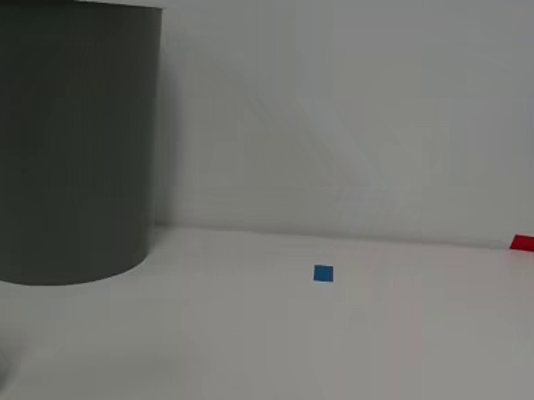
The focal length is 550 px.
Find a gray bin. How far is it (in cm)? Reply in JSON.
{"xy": [63, 144], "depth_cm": 45.4}
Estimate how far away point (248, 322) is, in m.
0.462
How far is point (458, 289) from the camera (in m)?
0.534
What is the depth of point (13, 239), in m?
0.490
